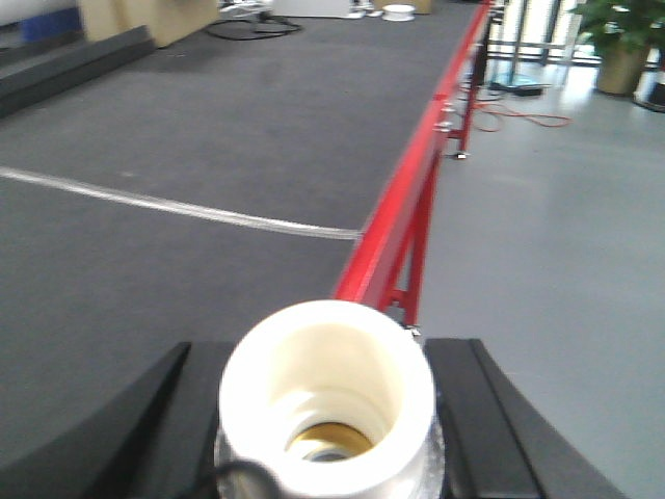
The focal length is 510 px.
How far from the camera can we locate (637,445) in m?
1.28

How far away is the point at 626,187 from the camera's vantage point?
93.56 inches

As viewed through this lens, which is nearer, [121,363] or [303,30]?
[121,363]

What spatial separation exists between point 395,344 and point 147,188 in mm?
831

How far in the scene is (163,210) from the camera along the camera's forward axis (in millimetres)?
809

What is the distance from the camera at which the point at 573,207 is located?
2230 mm

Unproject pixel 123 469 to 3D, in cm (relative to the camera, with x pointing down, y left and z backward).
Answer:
(3.8, 3.1, -8.0)

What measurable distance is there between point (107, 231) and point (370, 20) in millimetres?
1551

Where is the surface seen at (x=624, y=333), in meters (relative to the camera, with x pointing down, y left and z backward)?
(0.332, -0.938, -1.595)

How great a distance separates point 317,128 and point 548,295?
3.667 feet

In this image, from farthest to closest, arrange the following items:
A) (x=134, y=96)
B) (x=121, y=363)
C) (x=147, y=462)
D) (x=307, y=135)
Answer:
(x=134, y=96) > (x=307, y=135) > (x=121, y=363) > (x=147, y=462)

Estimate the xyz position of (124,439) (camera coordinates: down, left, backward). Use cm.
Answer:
(3.4, 3.2, -8.2)

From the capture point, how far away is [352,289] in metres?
0.64

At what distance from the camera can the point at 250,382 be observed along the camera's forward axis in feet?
0.32

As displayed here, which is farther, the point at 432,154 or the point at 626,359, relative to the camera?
the point at 626,359

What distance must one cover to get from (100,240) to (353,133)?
1.752 feet

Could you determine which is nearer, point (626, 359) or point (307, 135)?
point (307, 135)

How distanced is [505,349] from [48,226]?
4.232 ft

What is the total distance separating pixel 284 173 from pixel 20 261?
1.395ft

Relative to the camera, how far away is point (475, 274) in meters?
1.84

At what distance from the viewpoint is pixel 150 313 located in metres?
0.61

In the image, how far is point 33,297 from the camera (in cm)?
63.8

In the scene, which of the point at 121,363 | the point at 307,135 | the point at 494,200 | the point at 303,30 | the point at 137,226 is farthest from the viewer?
the point at 494,200
